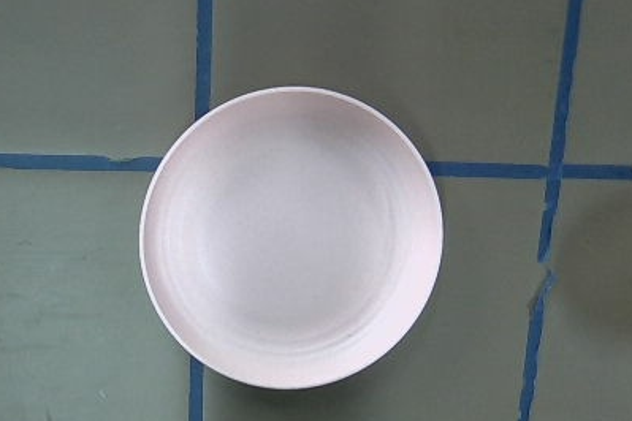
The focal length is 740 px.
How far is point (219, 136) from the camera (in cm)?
47.7
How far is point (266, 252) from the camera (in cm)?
50.5
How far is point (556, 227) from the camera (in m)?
0.512
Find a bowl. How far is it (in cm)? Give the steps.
Pixel: (292, 223)
Edge pixels: (140, 238), (442, 238)
Span in the image = 442 - 140 = 302 px
Physical span ≈ 19.8 cm
Distance from the camera = focal length * physical span / span in the image = 740 * 19.8 / 302 = 48.5 cm
